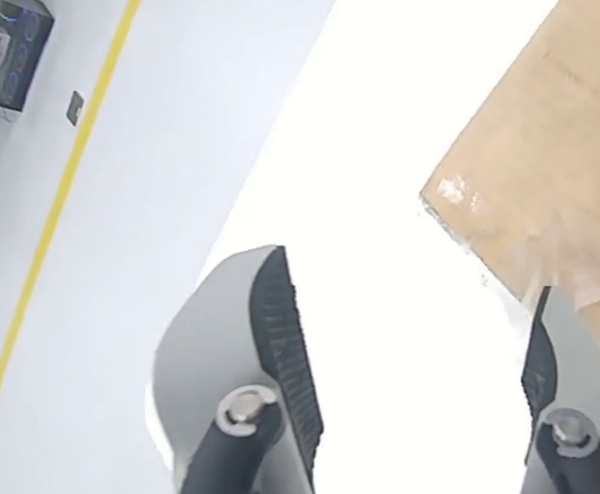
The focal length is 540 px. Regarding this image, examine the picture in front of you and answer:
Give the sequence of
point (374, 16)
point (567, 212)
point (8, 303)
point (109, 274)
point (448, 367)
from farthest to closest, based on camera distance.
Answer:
point (8, 303)
point (109, 274)
point (374, 16)
point (448, 367)
point (567, 212)

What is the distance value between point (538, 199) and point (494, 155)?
0.027m

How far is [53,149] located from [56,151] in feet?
0.138

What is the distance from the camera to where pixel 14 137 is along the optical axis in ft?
9.262

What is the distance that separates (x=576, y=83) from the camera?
0.591ft

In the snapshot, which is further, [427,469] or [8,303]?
[8,303]

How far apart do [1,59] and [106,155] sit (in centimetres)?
93.4

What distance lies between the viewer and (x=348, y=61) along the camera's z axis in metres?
0.494

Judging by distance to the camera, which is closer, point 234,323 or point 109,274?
point 234,323

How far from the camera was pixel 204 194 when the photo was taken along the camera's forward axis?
1.705m

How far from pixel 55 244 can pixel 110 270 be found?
1.544 feet

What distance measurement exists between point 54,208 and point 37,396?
77.3 centimetres

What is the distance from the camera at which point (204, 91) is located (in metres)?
1.771

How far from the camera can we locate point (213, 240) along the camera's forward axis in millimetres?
1649

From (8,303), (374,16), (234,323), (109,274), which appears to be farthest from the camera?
(8,303)

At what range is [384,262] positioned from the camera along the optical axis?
441mm

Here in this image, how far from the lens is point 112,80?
2.200 metres

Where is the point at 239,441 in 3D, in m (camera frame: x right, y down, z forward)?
(-0.009, 0.030, 0.084)

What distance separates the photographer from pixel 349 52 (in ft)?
1.617

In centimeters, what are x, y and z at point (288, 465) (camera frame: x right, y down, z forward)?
(-0.2, 3.6, 8.7)

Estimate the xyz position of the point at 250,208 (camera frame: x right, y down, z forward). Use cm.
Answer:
(-4.8, -3.7, 56.5)

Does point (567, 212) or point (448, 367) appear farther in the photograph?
point (448, 367)

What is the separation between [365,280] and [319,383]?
0.336 feet
